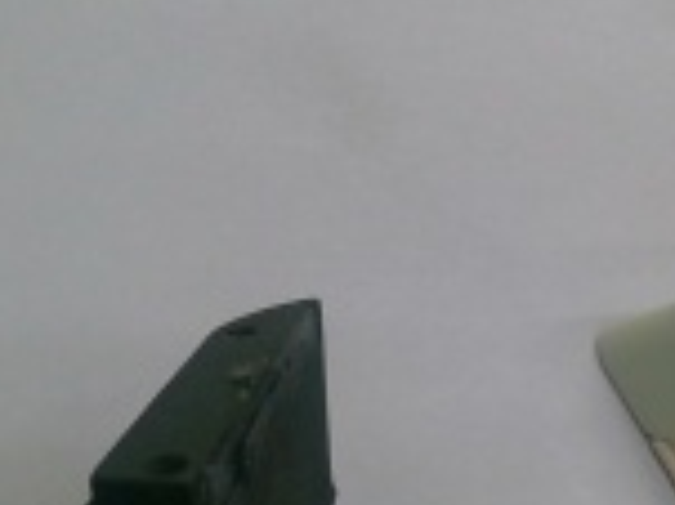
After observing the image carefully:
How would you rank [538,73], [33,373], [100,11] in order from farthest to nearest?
[538,73] > [100,11] > [33,373]

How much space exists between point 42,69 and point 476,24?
13.9 cm

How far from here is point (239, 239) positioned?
20.9 cm

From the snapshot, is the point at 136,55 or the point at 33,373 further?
the point at 136,55

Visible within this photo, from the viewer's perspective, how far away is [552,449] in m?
0.189

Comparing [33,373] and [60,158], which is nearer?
[33,373]

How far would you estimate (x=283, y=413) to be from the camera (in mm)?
89

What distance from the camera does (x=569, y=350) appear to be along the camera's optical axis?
8.38 inches

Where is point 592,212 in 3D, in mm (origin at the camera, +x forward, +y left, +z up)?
(257, -69, 11)

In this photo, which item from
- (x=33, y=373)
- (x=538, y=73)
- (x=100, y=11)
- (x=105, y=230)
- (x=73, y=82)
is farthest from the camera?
(x=538, y=73)

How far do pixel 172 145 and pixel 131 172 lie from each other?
1.4 centimetres

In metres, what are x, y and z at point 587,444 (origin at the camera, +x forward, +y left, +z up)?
(0.193, -0.051, -0.039)

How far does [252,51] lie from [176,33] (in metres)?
0.019

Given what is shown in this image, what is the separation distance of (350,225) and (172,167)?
0.130 feet

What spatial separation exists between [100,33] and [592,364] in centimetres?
14.0

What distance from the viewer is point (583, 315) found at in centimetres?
22.3

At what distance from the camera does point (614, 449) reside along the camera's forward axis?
194 millimetres

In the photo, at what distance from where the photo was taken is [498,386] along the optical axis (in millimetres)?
198

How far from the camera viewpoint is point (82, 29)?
0.247m

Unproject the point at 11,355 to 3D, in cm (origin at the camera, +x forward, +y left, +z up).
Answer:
(17.2, 5.3, -1.8)

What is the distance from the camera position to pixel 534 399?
19.8 cm

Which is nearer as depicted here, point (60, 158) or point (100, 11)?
point (60, 158)
